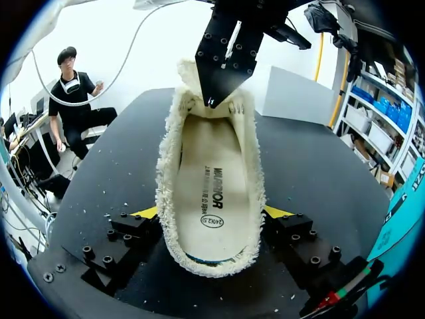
Input: depth of the point at 217,243
Output: 8 centimeters
Input: how far away is the point at 160,83 from the camera in this shot
Output: 122 centimeters
Input: whether the insole at 213,200 is farther from the viewer than the point at 95,160
Answer yes or no.
Output: No
